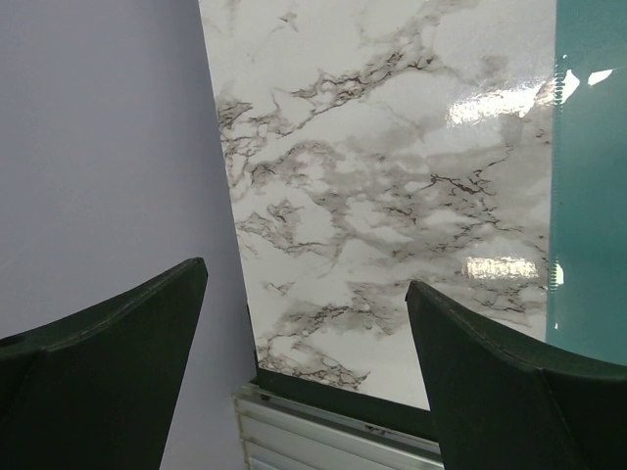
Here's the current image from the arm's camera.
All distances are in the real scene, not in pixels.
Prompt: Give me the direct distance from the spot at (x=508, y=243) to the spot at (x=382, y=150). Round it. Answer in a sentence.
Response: The 3D distance between the spot at (x=508, y=243) and the spot at (x=382, y=150) comes to 9 cm.

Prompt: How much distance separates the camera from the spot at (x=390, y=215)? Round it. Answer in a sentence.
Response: The spot at (x=390, y=215) appears at a camera distance of 25 cm.

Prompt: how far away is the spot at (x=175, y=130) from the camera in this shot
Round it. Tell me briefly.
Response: The spot at (x=175, y=130) is at a depth of 33 cm.

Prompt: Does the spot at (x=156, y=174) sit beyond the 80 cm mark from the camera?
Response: No

